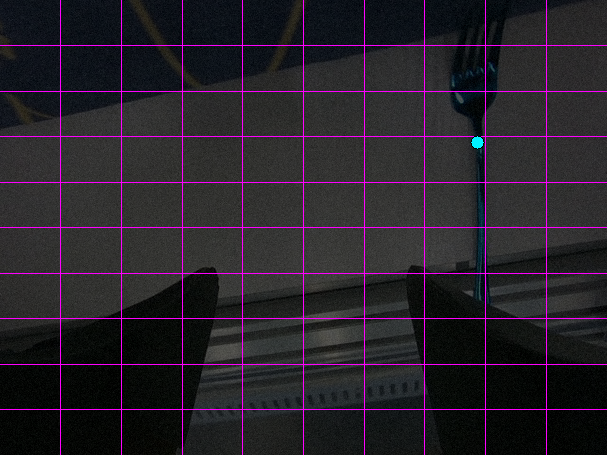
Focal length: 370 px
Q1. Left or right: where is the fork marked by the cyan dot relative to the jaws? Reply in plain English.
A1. That's right.

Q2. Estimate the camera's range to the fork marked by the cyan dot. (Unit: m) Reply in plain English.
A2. I'd say 0.207 m.

